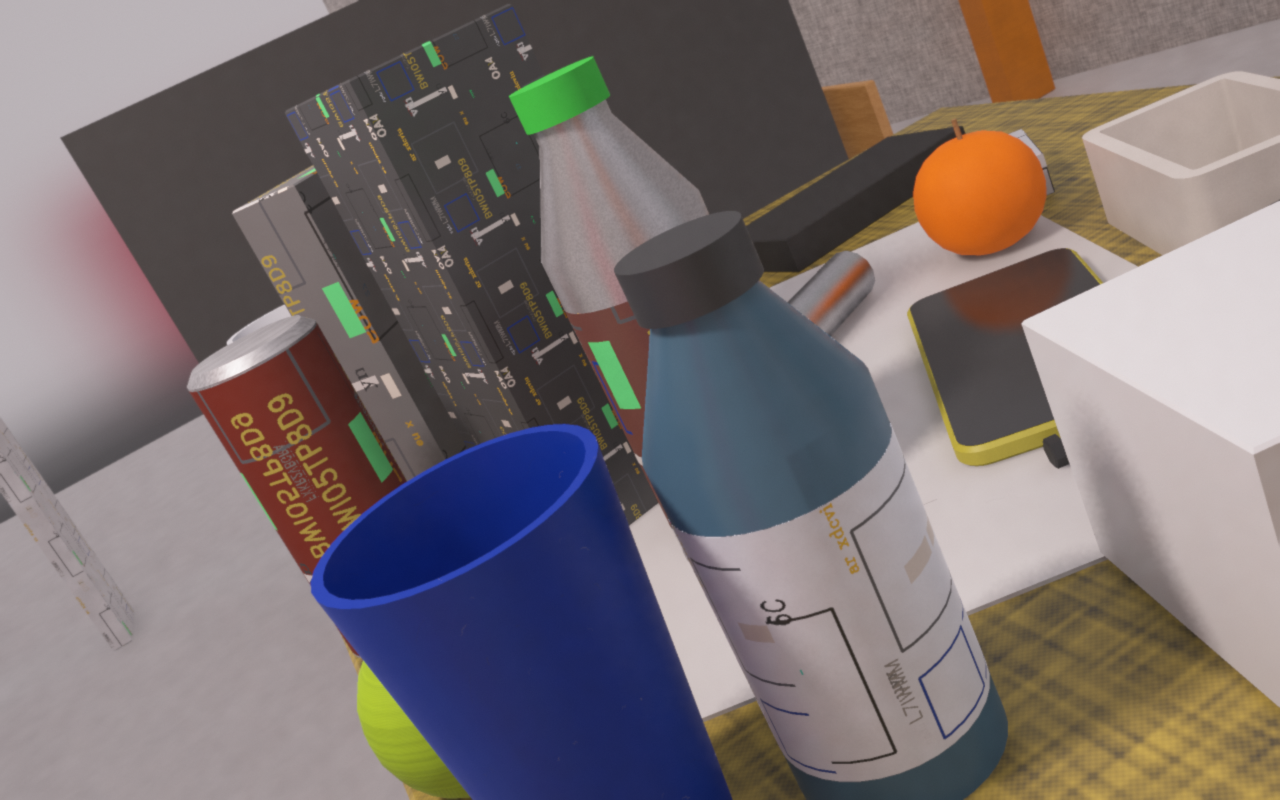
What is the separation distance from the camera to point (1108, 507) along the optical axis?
307 mm

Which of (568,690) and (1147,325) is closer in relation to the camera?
(568,690)

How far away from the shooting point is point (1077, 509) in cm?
35.6

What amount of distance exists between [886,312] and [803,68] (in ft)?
1.813

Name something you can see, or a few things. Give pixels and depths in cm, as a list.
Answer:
- bottle (806, 529): 24.7 cm

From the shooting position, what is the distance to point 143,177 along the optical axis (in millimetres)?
869

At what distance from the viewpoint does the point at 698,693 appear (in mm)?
355

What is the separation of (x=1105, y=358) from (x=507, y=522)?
5.86 inches

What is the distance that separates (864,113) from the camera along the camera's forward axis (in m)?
3.089

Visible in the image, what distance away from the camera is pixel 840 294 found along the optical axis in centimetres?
56.7

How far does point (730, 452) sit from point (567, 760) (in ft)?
0.245

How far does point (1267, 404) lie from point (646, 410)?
12.5cm

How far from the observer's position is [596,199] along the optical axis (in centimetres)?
37.0

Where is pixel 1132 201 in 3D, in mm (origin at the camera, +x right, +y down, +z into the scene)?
(213, -86, 506)

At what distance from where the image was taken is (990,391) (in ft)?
1.414

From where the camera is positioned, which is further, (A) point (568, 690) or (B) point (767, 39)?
(B) point (767, 39)

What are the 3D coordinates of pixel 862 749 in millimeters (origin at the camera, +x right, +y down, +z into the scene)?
(51, 80, 268)
